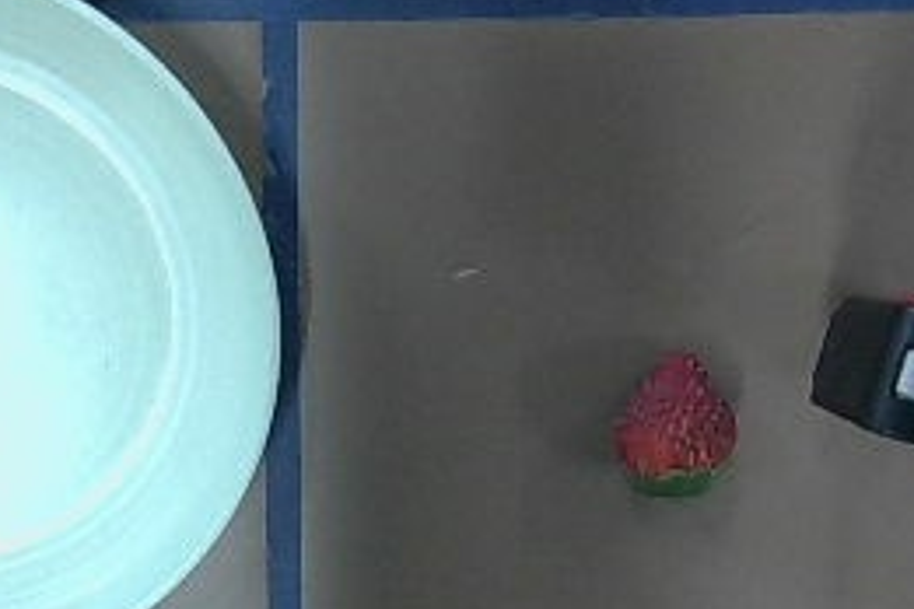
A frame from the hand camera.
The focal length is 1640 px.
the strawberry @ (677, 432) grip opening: 0.033 metres.
